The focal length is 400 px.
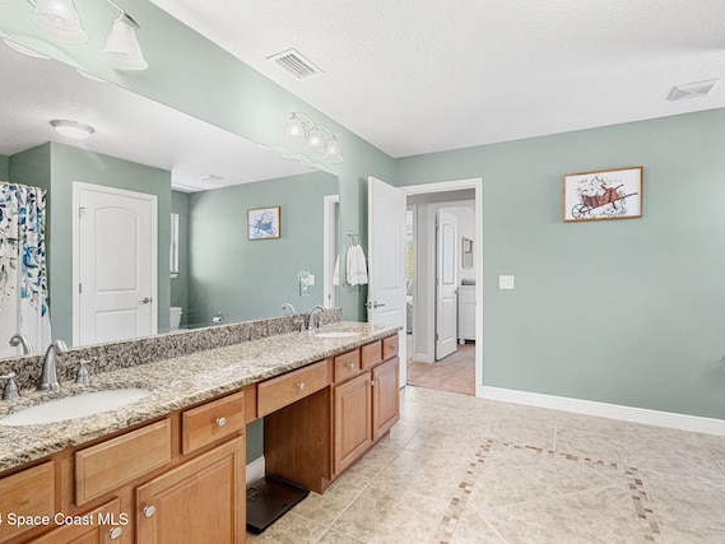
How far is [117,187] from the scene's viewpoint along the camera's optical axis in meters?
1.74

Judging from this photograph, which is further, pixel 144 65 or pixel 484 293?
pixel 484 293

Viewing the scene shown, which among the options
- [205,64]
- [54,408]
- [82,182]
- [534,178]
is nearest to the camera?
[54,408]

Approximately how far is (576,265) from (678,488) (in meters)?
1.70

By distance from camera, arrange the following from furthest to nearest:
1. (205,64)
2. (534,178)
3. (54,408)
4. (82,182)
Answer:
(534,178) → (205,64) → (82,182) → (54,408)

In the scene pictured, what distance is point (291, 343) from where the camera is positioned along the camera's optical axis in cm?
227

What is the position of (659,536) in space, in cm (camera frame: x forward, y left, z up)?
(181, -134, -119)

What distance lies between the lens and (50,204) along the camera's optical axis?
1526 millimetres

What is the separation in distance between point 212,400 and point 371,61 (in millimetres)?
1985

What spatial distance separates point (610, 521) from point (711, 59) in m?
2.55

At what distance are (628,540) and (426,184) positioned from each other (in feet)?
10.2

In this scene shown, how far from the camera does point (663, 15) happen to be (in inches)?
76.1

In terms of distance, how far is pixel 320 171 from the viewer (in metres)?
2.97

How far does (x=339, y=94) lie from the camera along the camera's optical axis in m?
2.75

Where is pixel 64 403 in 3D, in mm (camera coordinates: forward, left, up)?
(1376, 1015, -446)

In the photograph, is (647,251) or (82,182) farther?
(647,251)

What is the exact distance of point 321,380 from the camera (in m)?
2.06

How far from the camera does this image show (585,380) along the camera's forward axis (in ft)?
10.9

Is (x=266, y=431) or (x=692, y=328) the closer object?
(x=266, y=431)

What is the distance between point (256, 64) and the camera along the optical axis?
2349 millimetres

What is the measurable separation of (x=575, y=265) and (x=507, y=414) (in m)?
1.35

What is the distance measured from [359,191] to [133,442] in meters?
2.71

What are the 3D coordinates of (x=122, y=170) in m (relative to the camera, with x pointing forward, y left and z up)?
(1.76, 1.04, 0.44)
